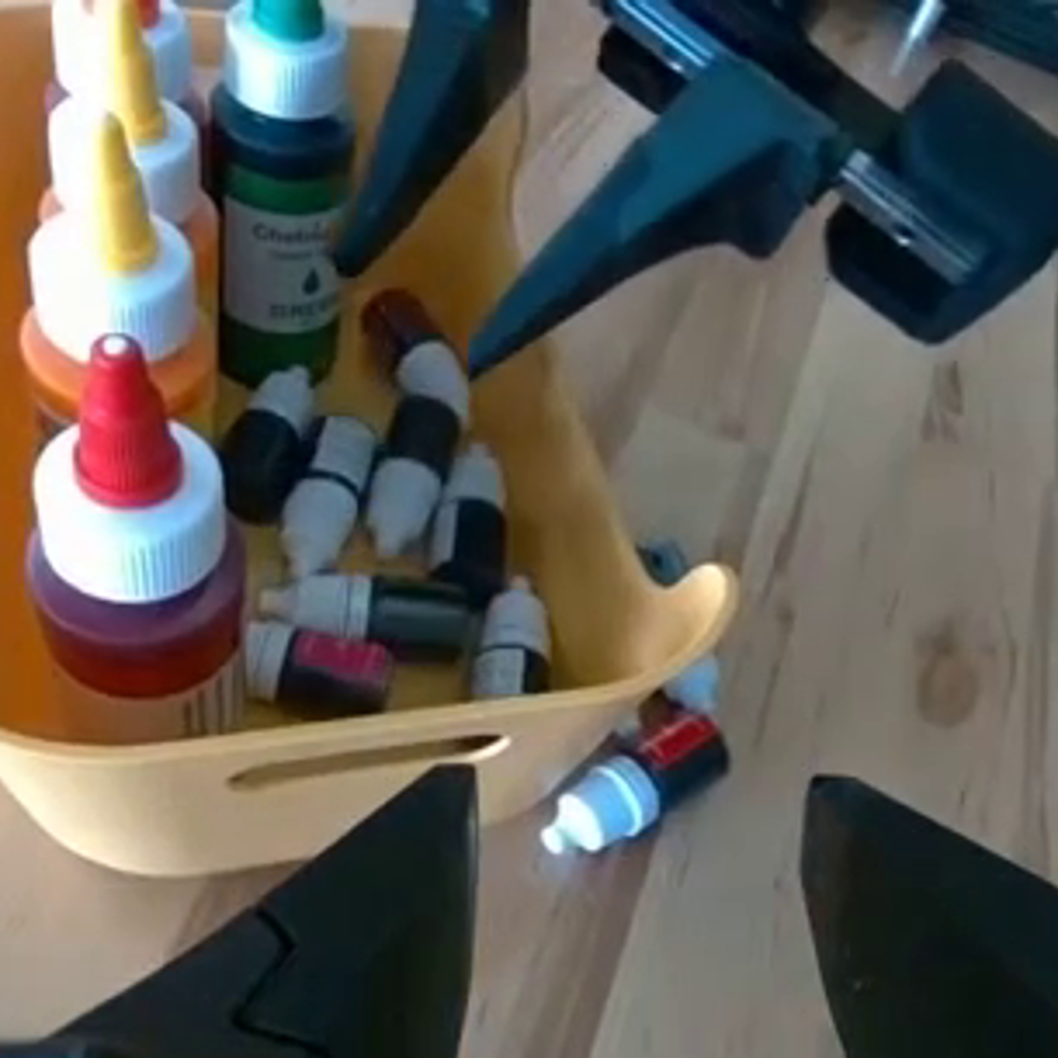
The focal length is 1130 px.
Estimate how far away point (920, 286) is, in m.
0.25
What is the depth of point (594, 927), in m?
0.25
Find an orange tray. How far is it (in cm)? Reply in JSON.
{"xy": [216, 803], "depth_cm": 18.6}
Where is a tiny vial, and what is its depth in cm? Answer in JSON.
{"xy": [324, 497], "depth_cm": 27.5}
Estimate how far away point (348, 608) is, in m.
0.26
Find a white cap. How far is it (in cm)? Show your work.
Location: (286, 81)
Endpoints: (227, 57), (345, 66)
Span in pixels = √((345 − 227)² + (66 − 57)²) = 118 px
Physical span ≈ 2.5 cm
Depth = focal length × physical span / span in pixels = 1130 × 2.5 / 118 = 23.9 cm
